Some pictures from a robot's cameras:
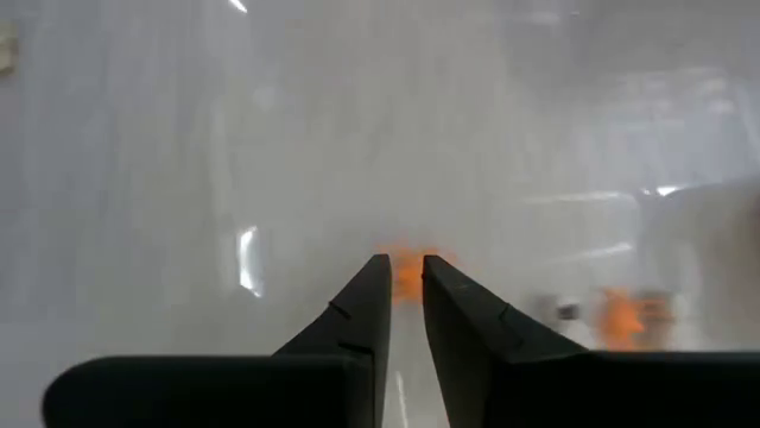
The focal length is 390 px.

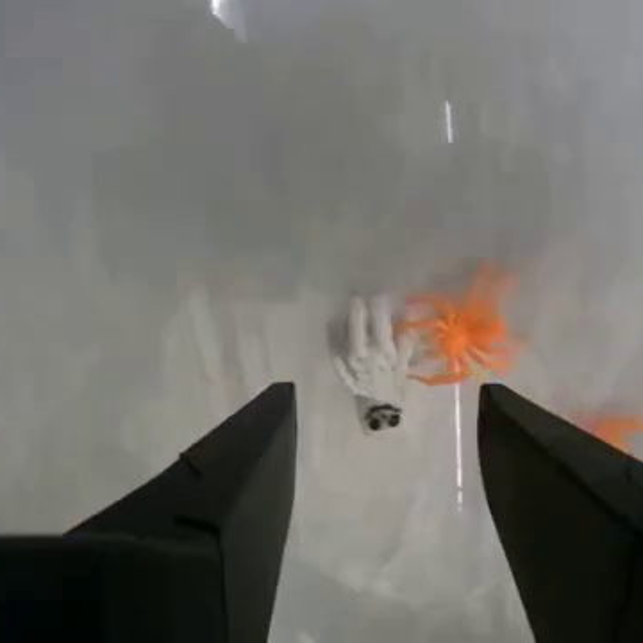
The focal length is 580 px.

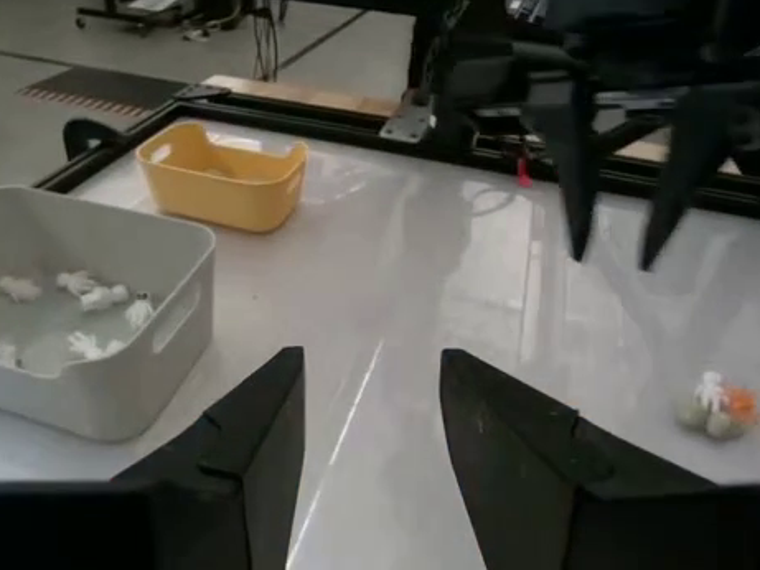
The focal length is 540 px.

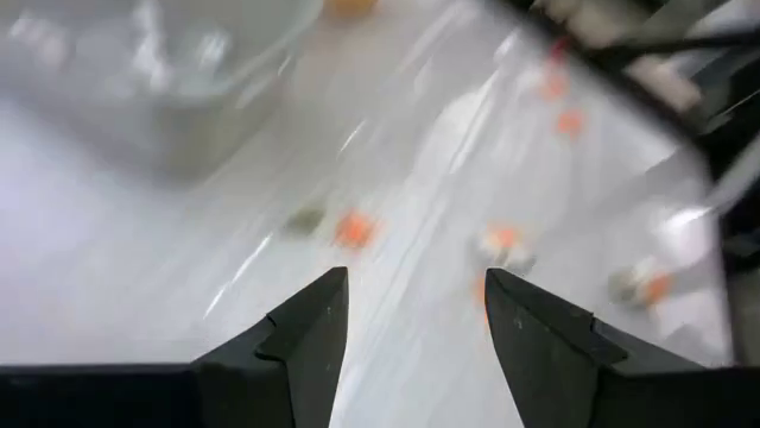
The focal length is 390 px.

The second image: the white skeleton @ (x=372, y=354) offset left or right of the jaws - left by 0.004 metres
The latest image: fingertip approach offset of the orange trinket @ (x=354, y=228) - 0.152 metres
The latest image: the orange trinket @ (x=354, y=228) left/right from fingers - left by 0.031 metres
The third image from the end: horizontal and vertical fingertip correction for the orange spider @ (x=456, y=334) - right by 0.016 metres and up by 0.002 metres
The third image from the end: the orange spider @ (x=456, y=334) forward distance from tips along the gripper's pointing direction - 0.035 metres
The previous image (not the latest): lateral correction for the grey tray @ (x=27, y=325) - left
